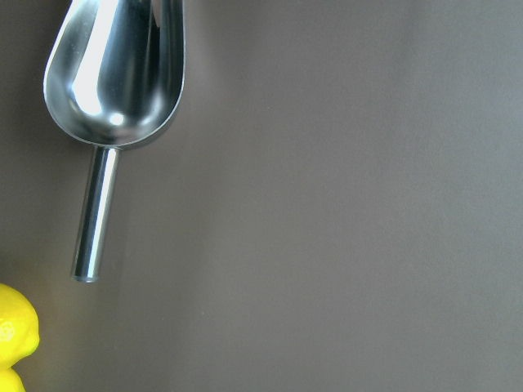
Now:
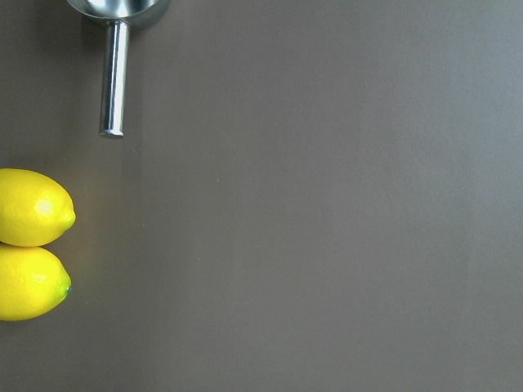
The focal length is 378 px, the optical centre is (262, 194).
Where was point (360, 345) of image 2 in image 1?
out of view
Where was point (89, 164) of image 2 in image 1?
[62, 274]
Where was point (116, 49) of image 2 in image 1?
[101, 178]
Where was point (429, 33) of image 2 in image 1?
[467, 189]
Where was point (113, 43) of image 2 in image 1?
[97, 174]
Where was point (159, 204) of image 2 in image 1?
[135, 328]
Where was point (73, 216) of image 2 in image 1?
[37, 341]
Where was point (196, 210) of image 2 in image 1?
[175, 340]
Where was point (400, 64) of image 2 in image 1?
[427, 219]
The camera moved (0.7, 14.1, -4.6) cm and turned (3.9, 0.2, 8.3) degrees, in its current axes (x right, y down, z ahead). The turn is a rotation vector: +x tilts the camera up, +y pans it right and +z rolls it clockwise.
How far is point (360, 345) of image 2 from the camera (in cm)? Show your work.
Match in image 1: out of view, so can't triangulate
Estimated depth ≈ 35.9 cm
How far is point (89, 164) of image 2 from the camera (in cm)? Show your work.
Match in image 1: (62, 274)
Lens distortion: small
With the camera's turn undone = (62, 274) rotated by (-3.9, -0.2, -8.3) degrees = (72, 330)
Shift in y = 330 − 164 = 166 px
Pixels from centre = 330 − 194 = 136 px
Depth = (focal length × move down − pixels from centre × move ahead) ÷ shift = (378 × 14.1 − 136 × (-4.6)) ÷ 166 = (5329.8 − (-625.6)) ÷ 166 = 5955.4 ÷ 166 = 35.9 cm
